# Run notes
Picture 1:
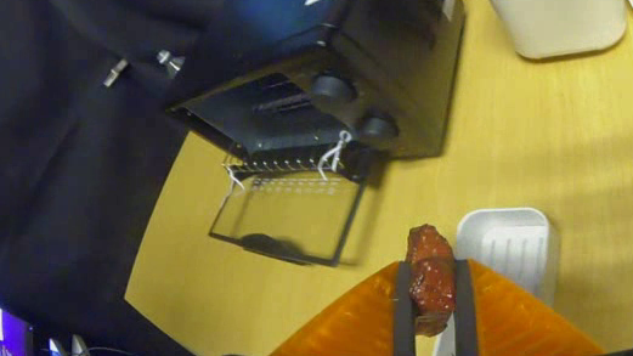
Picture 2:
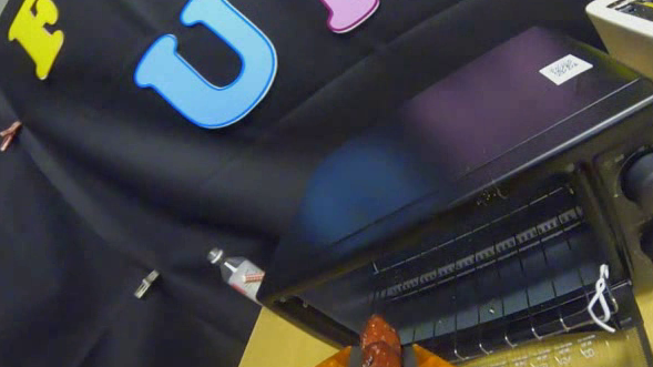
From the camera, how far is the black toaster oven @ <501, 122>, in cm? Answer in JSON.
{"answer_cm": 20.5}

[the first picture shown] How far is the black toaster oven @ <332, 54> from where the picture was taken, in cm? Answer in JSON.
{"answer_cm": 27.4}

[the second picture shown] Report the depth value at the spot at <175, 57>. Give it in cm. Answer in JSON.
{"answer_cm": 71.9}

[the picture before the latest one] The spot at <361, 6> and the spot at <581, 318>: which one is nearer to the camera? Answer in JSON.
{"answer": "spot at <581, 318>"}

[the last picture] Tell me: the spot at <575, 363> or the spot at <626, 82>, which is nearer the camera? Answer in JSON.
{"answer": "spot at <626, 82>"}

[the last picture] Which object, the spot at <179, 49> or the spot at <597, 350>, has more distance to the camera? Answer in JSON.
{"answer": "spot at <179, 49>"}

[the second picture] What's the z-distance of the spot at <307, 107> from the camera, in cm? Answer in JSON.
{"answer_cm": 74.7}

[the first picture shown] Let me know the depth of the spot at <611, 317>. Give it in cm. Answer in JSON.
{"answer_cm": 20.8}

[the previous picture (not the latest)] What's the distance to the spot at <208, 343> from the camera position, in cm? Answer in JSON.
{"answer_cm": 54.3}

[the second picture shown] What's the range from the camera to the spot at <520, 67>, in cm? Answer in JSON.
{"answer_cm": 24.6}

